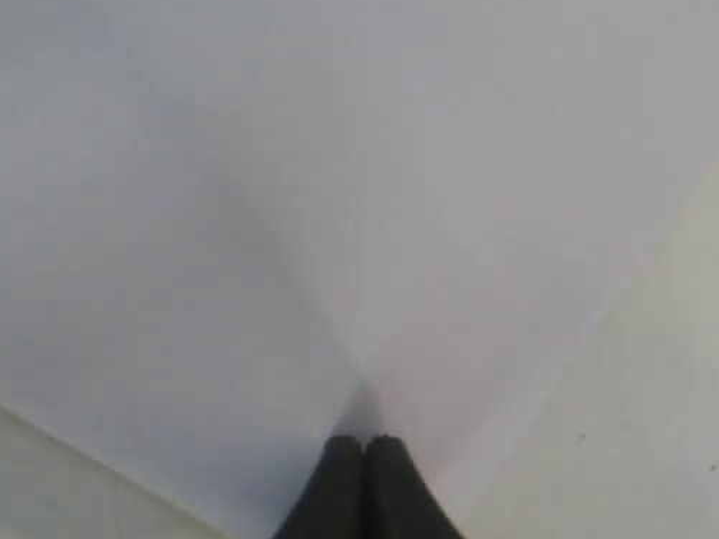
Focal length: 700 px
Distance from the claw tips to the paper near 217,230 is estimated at 5.0 cm.
